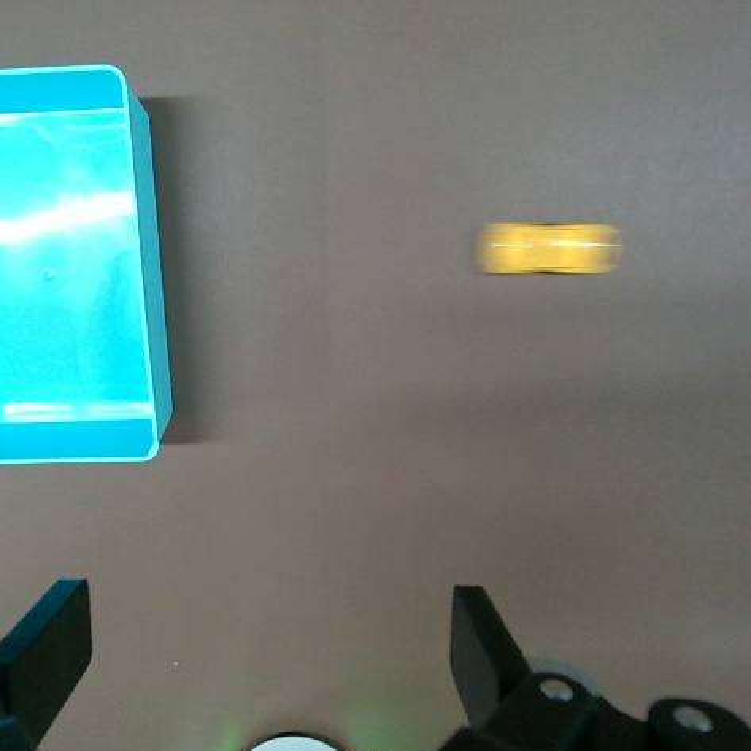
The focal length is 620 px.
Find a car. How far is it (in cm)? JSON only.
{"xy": [551, 248], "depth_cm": 59.2}
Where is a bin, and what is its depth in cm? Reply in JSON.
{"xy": [154, 304], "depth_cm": 56.5}
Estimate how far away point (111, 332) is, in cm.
61.4
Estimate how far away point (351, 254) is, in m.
0.595
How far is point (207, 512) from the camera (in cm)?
65.7
